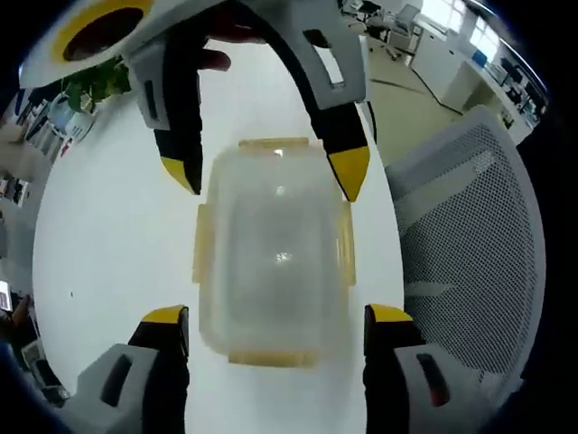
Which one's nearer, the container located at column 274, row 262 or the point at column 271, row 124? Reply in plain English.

Between the container located at column 274, row 262 and the point at column 271, row 124, the one more in the foreground is the container located at column 274, row 262.

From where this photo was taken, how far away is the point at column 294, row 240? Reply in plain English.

In camera coordinates, the point at column 294, row 240 has a depth of 20.8 cm.

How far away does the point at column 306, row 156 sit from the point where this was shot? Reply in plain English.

From the viewpoint of this photo, the point at column 306, row 156 is 23.9 cm away.

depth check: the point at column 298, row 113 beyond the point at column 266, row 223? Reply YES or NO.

YES

